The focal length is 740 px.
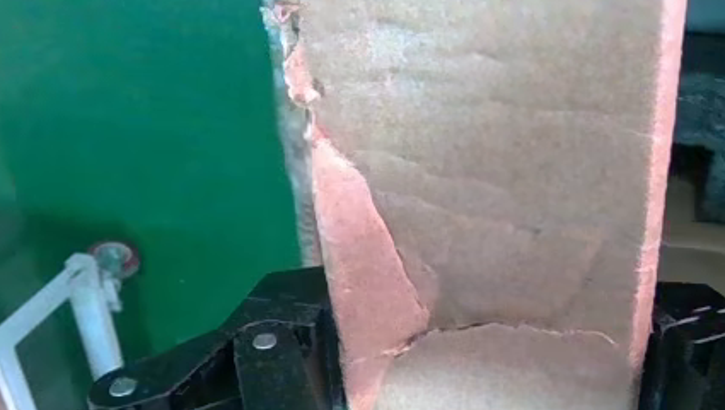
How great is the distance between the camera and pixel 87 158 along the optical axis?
4.947ft

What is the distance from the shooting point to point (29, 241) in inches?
67.66

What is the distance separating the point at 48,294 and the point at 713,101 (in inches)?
48.41

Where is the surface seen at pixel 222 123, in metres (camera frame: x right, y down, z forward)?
(-0.246, -0.143, 1.346)

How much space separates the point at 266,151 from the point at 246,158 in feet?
0.150

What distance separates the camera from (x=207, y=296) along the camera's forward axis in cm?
162.0

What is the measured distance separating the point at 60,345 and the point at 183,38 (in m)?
0.852

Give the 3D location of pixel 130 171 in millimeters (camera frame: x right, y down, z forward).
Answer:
(-451, -64, 1487)

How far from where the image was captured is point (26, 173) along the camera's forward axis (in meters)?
1.594

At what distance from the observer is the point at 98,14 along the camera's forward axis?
130.8 centimetres

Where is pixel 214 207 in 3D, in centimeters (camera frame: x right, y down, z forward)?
(-28.6, 0.6, 146.8)

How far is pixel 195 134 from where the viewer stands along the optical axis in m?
1.381

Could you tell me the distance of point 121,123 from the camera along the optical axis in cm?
142.7

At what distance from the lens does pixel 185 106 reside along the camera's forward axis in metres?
1.353

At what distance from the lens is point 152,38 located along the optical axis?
51.05 inches
